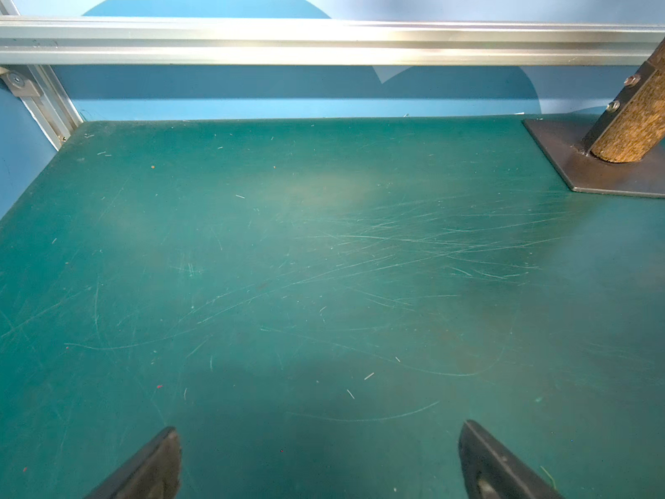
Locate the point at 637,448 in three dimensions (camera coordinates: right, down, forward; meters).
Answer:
(0.161, 0.098, 0.149)

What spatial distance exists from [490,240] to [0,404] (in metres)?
0.34

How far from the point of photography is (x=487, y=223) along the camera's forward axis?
0.25 meters

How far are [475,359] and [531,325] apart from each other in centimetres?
5.0

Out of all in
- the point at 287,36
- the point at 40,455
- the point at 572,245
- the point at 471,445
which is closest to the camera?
the point at 471,445

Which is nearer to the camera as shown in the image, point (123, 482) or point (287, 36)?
point (123, 482)

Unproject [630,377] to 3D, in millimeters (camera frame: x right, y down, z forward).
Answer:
(179, 72, 173)

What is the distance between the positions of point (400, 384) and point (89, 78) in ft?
1.43

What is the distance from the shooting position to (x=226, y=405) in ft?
0.48

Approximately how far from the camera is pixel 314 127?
33.5 centimetres

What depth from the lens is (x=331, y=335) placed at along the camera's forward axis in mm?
175

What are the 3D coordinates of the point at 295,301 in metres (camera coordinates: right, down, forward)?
(-0.026, 0.034, 0.189)

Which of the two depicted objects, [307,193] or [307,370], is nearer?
[307,370]

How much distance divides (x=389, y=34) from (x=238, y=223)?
231 mm

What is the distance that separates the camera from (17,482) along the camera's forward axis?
4.67 inches

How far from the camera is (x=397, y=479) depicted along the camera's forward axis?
5.16 inches

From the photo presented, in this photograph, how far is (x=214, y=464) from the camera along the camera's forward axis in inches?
5.06

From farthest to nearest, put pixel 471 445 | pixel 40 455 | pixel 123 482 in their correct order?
1. pixel 40 455
2. pixel 471 445
3. pixel 123 482

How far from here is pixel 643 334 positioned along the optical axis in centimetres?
19.3

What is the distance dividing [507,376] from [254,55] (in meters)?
0.34

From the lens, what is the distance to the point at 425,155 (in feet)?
1.02

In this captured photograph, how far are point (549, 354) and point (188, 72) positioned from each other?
420 millimetres

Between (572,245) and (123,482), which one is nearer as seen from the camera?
(123,482)
